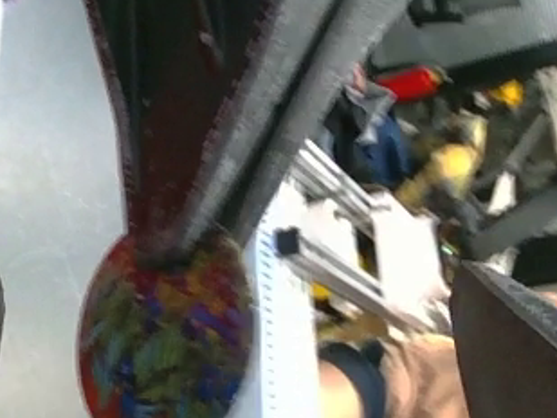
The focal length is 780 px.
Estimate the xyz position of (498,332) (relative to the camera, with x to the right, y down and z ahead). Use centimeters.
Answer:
(3.4, 1.9, 12.4)

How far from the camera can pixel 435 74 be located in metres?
4.177

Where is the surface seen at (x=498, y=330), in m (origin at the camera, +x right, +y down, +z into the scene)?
(0.034, 0.019, 0.124)

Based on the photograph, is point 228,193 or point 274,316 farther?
point 274,316

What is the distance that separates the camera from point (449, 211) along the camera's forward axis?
1.016 metres

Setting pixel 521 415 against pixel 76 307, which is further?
pixel 76 307

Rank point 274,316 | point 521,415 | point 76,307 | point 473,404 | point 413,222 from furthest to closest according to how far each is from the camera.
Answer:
1. point 413,222
2. point 274,316
3. point 76,307
4. point 473,404
5. point 521,415

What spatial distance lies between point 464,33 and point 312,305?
3.535 m

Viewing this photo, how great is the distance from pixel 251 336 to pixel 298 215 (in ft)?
2.351

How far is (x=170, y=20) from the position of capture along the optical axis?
139 mm

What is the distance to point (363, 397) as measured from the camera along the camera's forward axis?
36.91 inches

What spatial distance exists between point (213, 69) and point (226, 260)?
32 mm

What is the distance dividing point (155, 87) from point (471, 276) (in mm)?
65

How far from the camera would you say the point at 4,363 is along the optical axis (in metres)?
0.411

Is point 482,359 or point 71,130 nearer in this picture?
point 482,359

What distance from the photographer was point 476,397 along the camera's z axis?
0.135 m

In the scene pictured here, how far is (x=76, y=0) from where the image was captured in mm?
535

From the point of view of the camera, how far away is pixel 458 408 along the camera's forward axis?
37.50 inches

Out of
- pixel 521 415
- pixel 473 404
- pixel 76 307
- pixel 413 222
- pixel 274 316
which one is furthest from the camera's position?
pixel 413 222

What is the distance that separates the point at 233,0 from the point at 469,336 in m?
0.071

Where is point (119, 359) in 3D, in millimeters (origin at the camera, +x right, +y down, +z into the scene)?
(-27, 25, 131)

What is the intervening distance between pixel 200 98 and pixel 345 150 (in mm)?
1208

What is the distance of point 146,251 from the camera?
132mm
